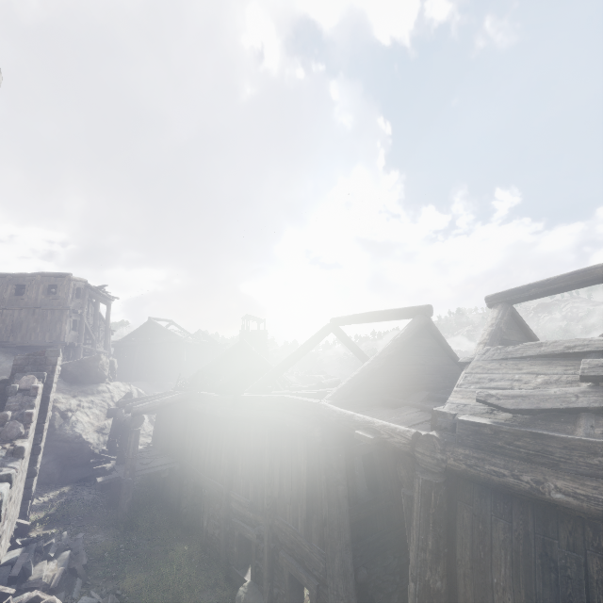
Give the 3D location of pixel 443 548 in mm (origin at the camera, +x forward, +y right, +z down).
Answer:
(4379, 2059, 3592)

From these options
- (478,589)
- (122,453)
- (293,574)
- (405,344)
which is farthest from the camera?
(122,453)

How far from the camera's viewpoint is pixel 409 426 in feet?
20.1

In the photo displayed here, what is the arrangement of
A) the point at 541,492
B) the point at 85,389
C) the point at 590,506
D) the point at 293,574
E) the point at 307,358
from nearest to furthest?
the point at 590,506, the point at 541,492, the point at 293,574, the point at 85,389, the point at 307,358

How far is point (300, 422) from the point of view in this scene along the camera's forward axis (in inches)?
292

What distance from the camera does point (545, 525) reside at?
3641mm

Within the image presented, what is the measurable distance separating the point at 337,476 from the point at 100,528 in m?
11.1

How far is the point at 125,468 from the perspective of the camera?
12086mm

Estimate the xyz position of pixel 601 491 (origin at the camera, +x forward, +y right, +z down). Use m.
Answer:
(3.26, 3.24, 2.05)

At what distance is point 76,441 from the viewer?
54.3ft

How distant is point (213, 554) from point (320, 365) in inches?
2589

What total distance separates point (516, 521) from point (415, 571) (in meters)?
1.69

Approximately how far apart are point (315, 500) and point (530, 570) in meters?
4.07

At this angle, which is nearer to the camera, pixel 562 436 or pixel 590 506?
pixel 590 506

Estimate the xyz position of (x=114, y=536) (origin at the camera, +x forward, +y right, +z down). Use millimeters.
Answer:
(10781, -6688, 8406)

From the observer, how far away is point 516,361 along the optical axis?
5520 mm

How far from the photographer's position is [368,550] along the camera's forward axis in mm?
6566

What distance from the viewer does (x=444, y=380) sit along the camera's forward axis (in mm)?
10664

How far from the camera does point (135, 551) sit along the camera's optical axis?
10023 millimetres

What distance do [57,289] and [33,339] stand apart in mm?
4200

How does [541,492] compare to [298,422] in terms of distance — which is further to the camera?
[298,422]

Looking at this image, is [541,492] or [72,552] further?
[72,552]

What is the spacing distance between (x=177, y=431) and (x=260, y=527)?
26.5 feet
